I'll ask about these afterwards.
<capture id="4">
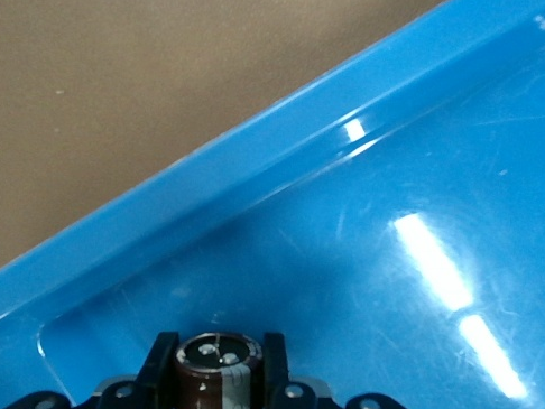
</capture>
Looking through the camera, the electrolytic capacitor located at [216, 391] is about 5.0 in away.
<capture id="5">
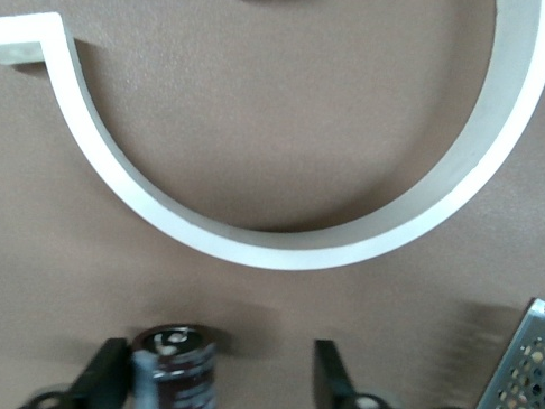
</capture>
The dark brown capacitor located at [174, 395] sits 5.4 in from the camera.
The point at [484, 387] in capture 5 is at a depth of 7.4 in.
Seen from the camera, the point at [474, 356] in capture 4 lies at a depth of 6.1 in.
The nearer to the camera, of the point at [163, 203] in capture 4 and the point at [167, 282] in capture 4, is the point at [163, 203] in capture 4.
